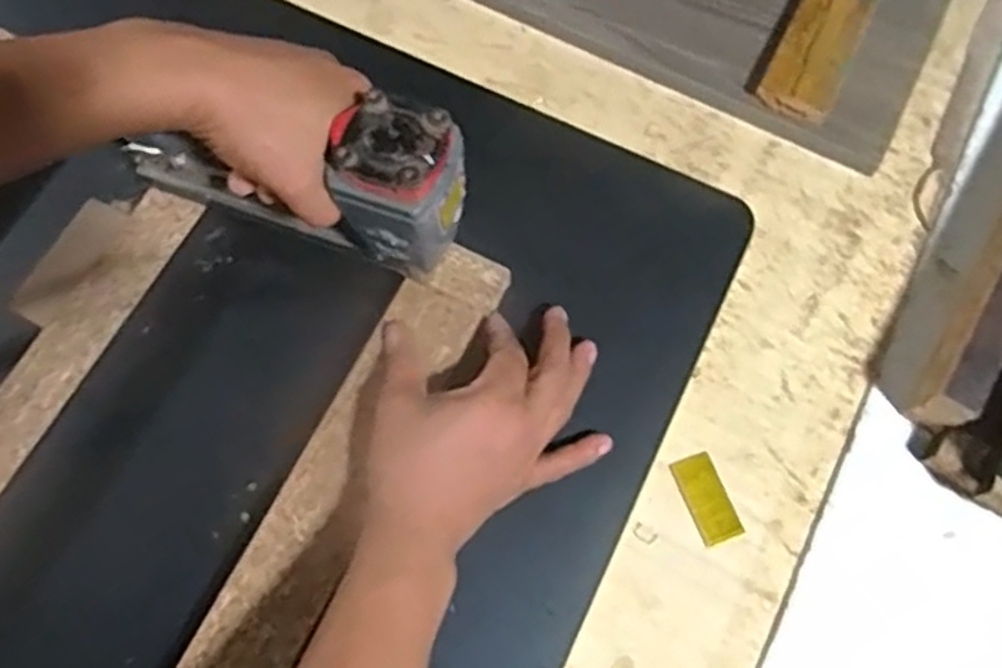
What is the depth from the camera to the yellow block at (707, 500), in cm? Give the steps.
Opposite edges: (686, 456), (727, 542)
Physical span parallel to the image plane: about 5.3 cm
Span in the image = sqrt((727 - 686)^2 + (542 - 456)^2) = 95 px
Focal length: about 850 px
Depth = focal length * physical span / span in the image = 850 * 5.3 / 95 = 47.4 cm
